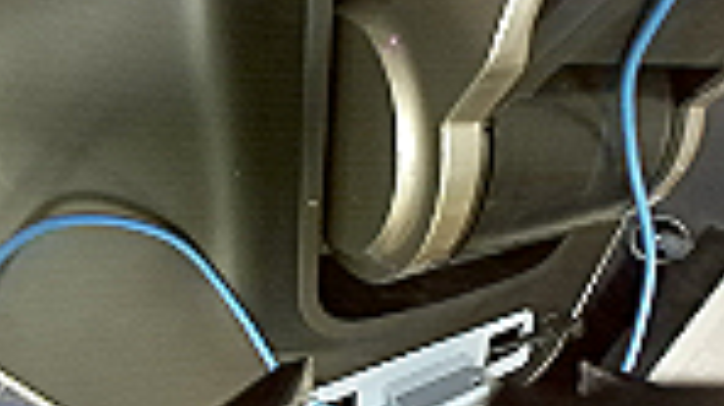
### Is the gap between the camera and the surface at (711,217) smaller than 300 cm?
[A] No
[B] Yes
B

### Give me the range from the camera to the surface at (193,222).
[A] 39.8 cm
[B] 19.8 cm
B

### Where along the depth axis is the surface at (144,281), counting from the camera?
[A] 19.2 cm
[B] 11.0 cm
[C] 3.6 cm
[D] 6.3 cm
A

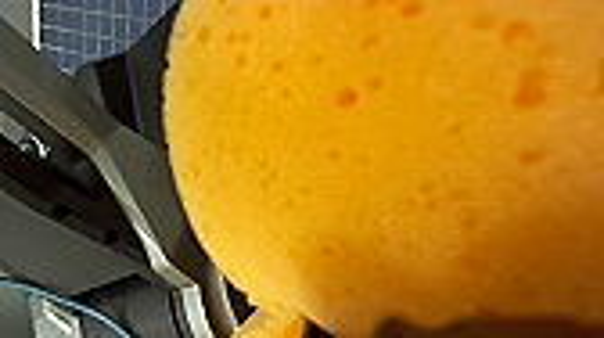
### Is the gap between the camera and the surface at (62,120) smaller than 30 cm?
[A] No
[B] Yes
B

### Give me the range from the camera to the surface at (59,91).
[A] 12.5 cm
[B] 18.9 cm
B

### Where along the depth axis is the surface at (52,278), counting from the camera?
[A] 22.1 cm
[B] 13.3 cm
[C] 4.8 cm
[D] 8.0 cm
A

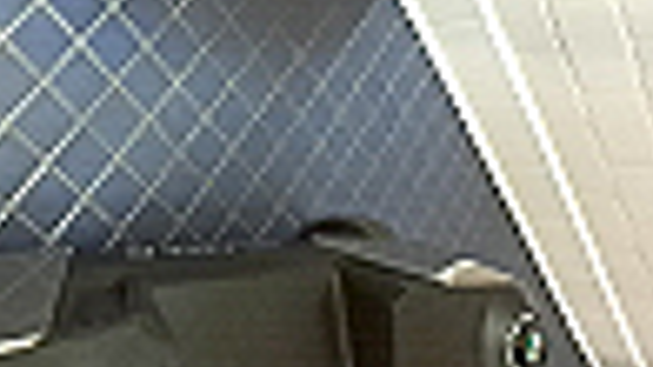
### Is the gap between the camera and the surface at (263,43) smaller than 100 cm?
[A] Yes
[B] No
A

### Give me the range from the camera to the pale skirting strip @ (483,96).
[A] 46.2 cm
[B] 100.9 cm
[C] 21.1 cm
B

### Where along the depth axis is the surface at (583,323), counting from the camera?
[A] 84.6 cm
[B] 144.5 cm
B

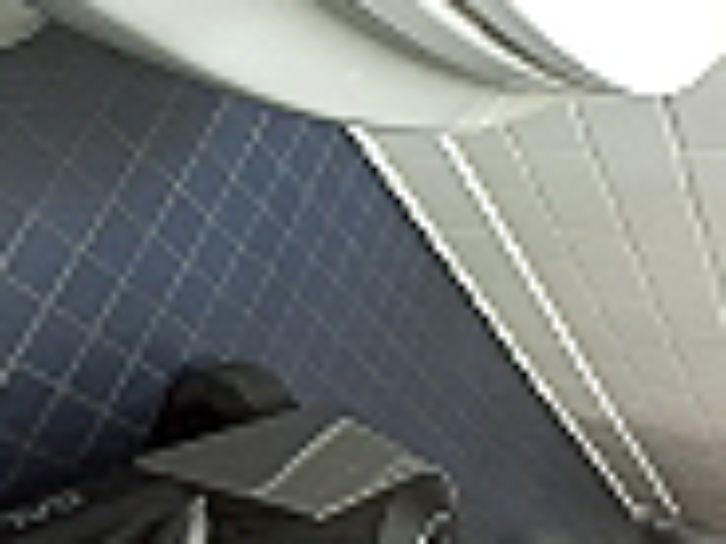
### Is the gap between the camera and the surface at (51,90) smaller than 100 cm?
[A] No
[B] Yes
B

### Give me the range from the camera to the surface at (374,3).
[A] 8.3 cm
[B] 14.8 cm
B

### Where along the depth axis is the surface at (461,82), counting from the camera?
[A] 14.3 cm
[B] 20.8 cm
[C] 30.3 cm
B

